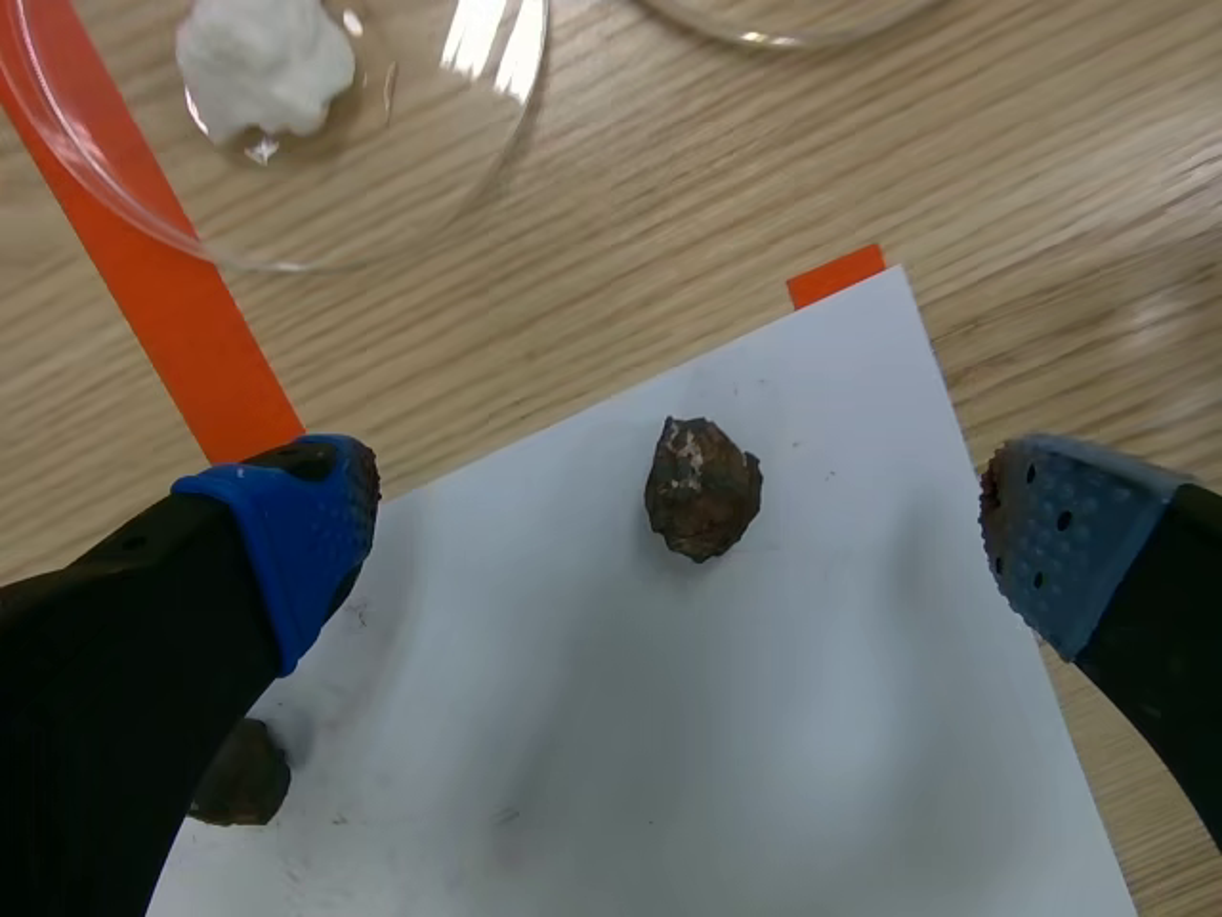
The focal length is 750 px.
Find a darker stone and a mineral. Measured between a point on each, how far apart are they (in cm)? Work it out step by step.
Darker stone: at (239, 774), depth ≈ 14.7 cm
Mineral: at (701, 490), depth ≈ 13.0 cm
Gap in the image plane ≈ 10.5 cm
Depth gap = 14.7 - 13.0 = 1.7 cm
Distance = √(gap in the image plane² + depth gap²) = √(10.5² + 1.7²) = 10.6 cm
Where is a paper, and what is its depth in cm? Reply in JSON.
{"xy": [802, 767], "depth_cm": 16.4}
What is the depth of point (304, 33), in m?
0.119
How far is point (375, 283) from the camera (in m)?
0.140
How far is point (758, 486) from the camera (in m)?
0.138
